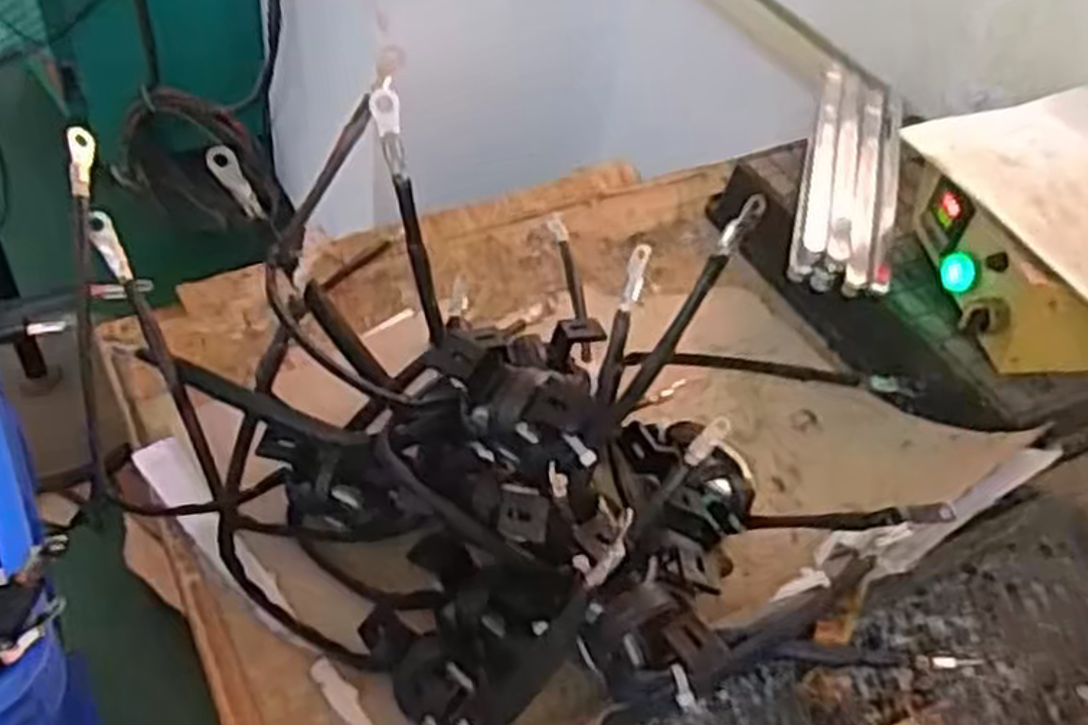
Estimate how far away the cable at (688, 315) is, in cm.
57.7
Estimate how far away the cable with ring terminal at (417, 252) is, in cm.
65.8
